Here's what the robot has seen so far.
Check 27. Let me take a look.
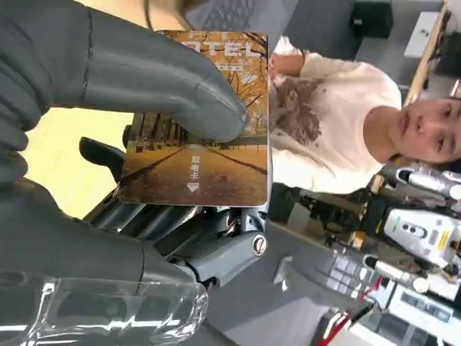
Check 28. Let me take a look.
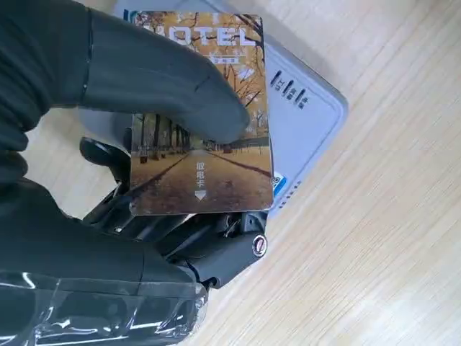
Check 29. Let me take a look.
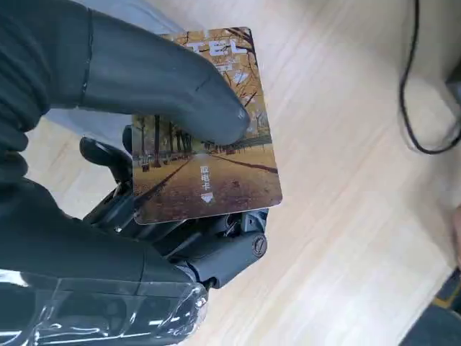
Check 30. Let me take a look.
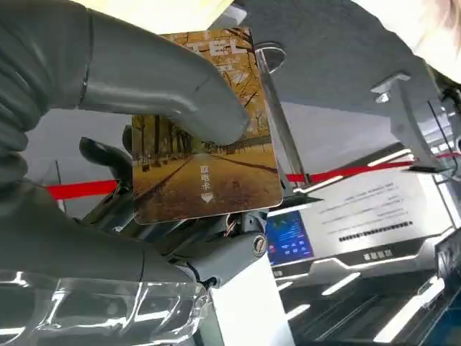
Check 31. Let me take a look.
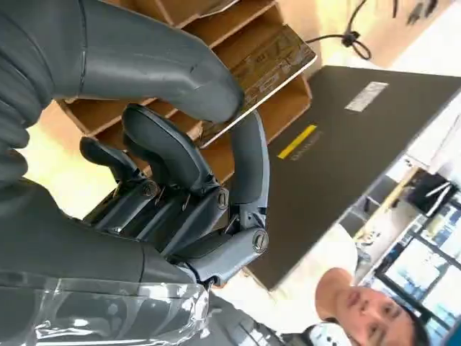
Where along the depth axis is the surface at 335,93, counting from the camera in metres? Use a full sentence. Looking through the camera, the surface at 335,93 is about 0.49 metres away.
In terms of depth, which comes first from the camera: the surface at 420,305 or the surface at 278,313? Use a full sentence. Looking at the surface at 420,305 and the surface at 278,313, the camera sits closer to the surface at 278,313.
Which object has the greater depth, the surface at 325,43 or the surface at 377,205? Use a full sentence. Between the surface at 325,43 and the surface at 377,205, the more distant from the lens is the surface at 377,205.
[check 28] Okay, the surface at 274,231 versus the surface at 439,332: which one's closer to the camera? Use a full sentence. Depth-wise, of the surface at 274,231 and the surface at 439,332, the nearer is the surface at 274,231.
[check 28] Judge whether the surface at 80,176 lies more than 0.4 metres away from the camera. no
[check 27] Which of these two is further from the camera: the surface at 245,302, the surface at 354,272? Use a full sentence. Of the two, the surface at 245,302 and the surface at 354,272, the farther is the surface at 354,272.
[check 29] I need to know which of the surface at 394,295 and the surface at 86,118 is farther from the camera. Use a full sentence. Of the surface at 394,295 and the surface at 86,118, the one sitting further away is the surface at 394,295.
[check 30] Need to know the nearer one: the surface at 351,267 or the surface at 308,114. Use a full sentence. When the surface at 351,267 and the surface at 308,114 are compared by distance to the camera, the closer is the surface at 308,114.
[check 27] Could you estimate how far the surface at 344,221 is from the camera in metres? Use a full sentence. The camera depth at the surface at 344,221 is 2.09 metres.
